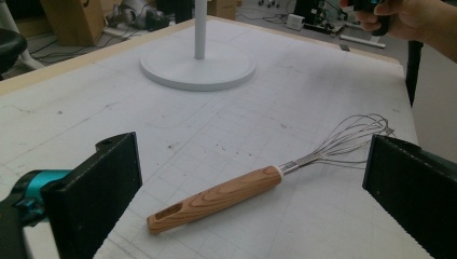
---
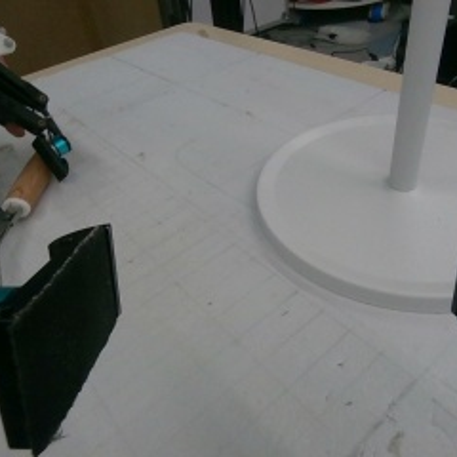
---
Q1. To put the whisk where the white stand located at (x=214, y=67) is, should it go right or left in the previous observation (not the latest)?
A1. left

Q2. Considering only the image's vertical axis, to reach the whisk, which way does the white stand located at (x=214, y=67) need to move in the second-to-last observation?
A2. down

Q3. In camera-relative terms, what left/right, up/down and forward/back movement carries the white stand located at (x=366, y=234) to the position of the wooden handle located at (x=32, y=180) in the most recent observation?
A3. left: 24.8 centimeters / up: 4.4 centimeters / forward: 8.2 centimeters

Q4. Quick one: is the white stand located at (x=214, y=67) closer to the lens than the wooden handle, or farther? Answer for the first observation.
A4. farther

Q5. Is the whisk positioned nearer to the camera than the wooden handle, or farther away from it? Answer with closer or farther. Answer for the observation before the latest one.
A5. farther

